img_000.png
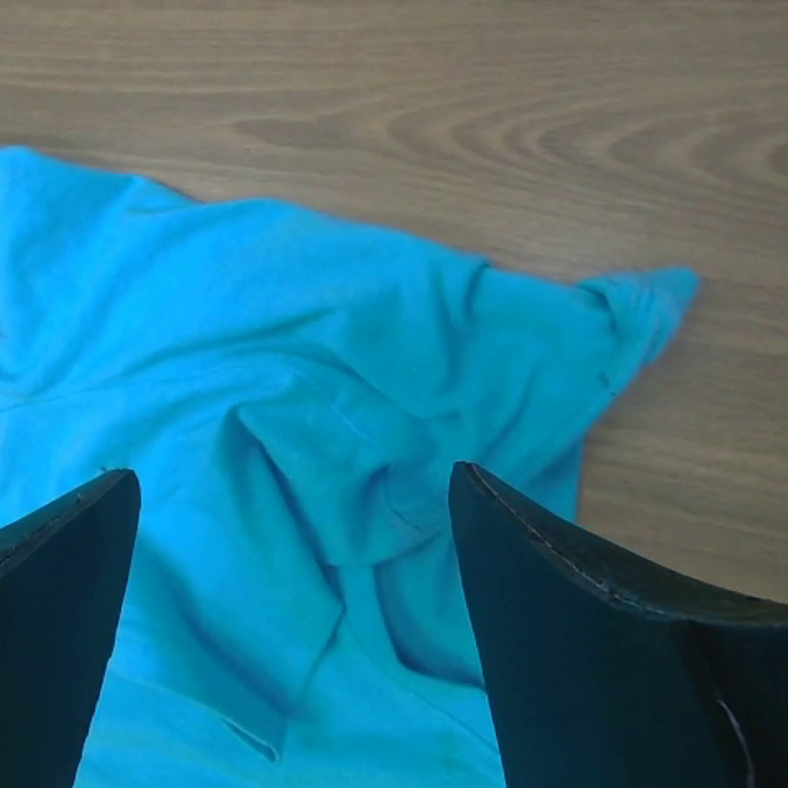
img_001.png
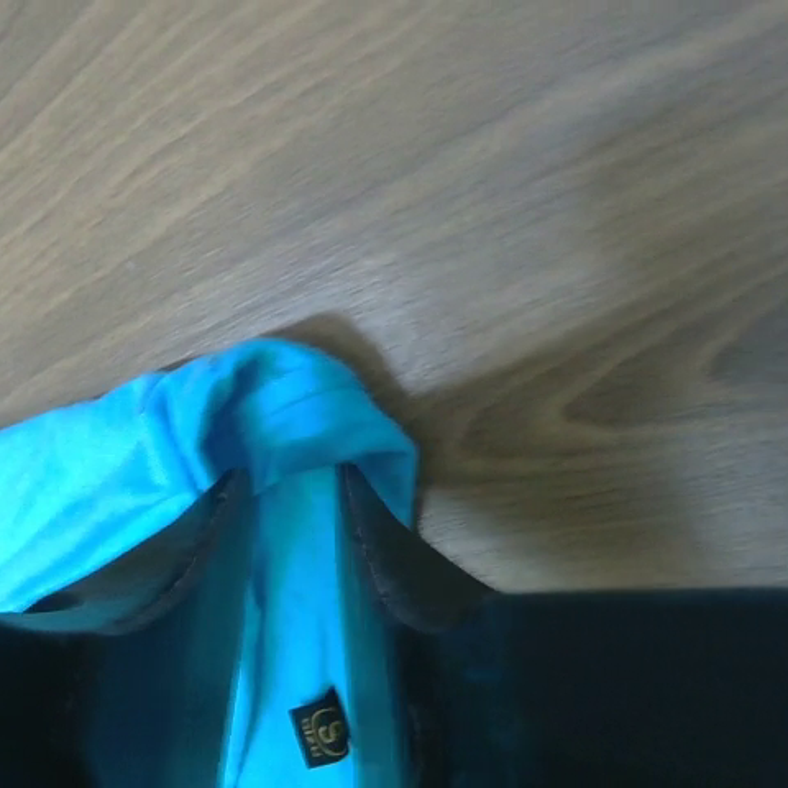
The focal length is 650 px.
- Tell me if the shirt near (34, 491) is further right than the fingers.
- no
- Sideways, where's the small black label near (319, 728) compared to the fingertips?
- 0.006 meters right
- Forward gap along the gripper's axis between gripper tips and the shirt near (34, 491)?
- around 0.024 meters
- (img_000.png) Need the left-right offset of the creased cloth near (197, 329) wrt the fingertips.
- 0.037 meters left
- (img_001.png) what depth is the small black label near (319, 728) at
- around 0.176 meters
